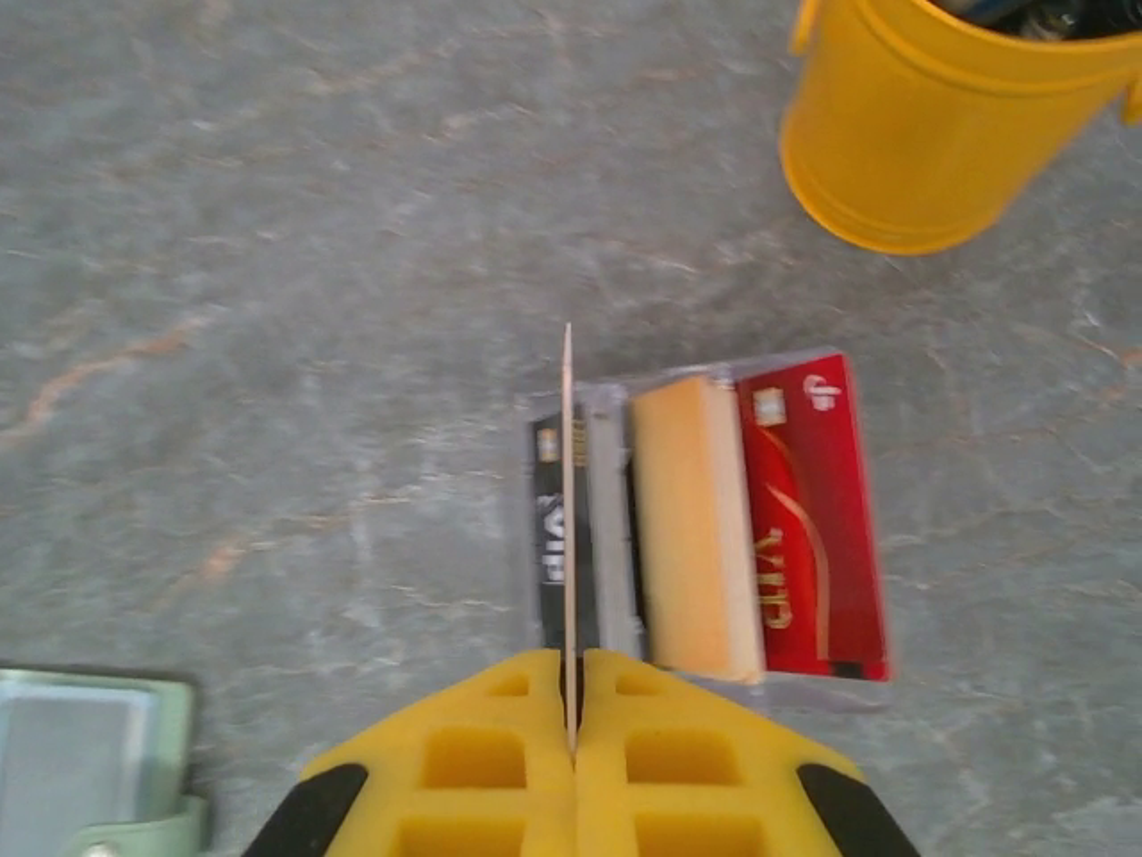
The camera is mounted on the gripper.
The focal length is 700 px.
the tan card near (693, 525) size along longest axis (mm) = 87
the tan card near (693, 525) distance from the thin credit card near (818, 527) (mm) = 35
